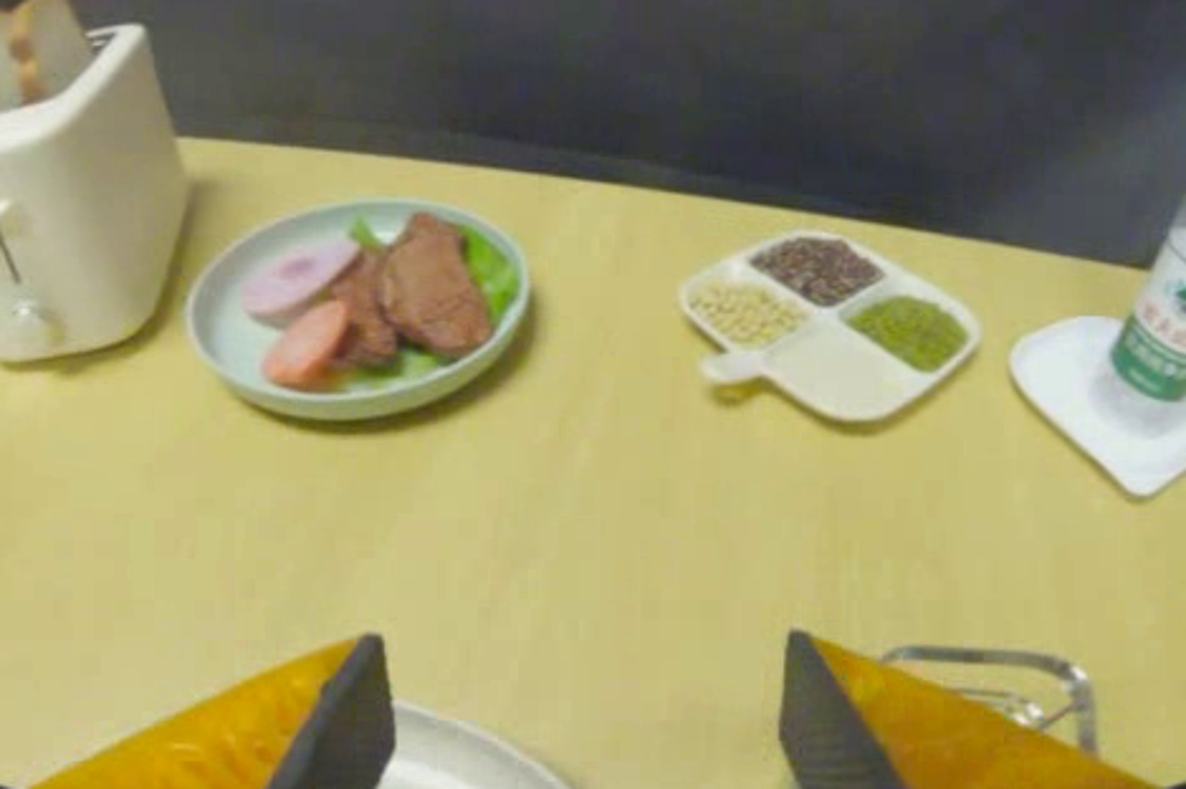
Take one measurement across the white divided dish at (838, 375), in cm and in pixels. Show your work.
Actual span: about 17.6 cm
Edge pixels: (685, 281), (958, 368)
Span in the image = sqrt((958 - 685)^2 + (368 - 281)^2) = 287 px
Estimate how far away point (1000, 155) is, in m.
0.607
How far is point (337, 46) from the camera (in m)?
0.686
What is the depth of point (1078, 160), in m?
0.588
